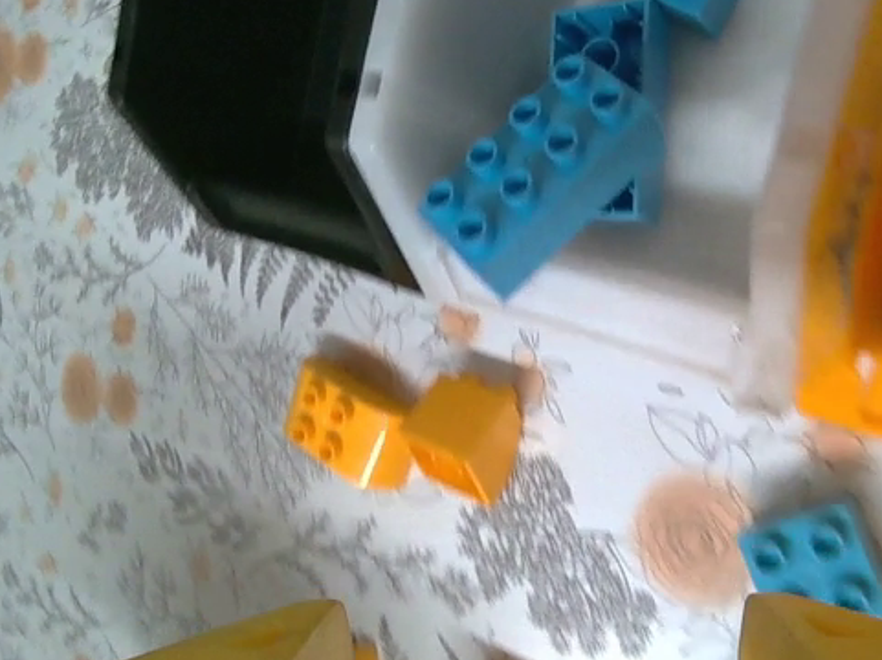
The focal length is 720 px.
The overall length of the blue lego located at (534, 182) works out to 0.061m.
